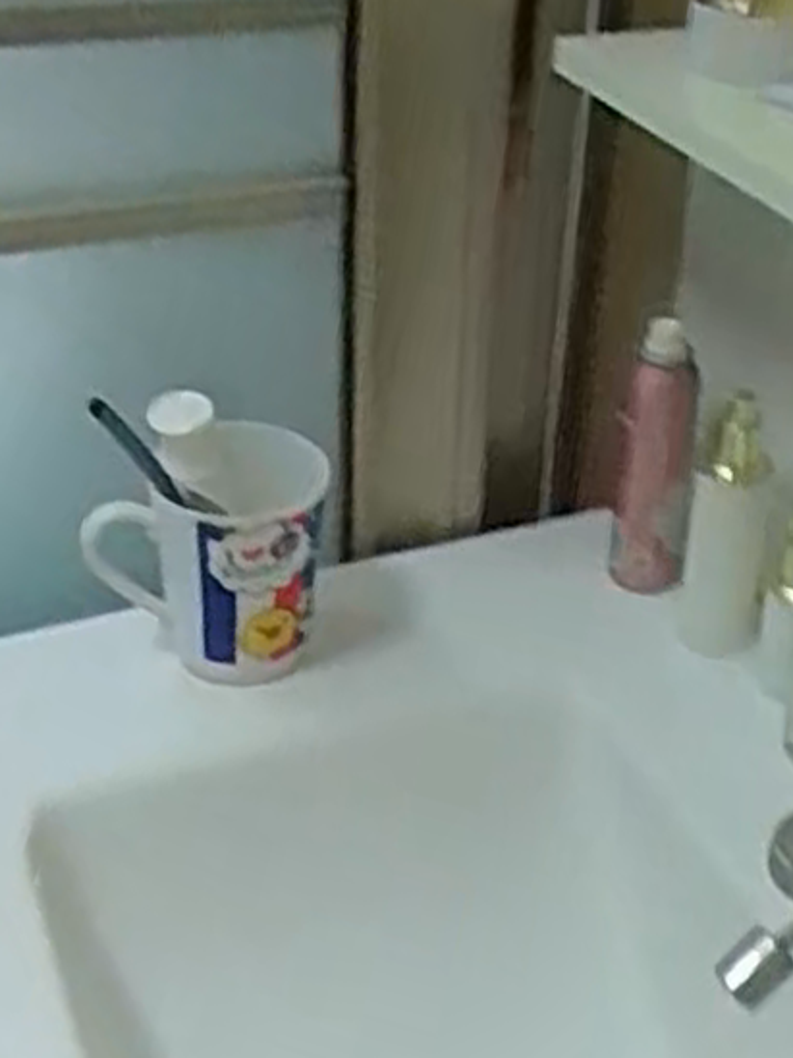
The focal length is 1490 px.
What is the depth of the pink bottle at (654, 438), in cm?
86.1
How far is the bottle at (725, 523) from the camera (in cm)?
84.5
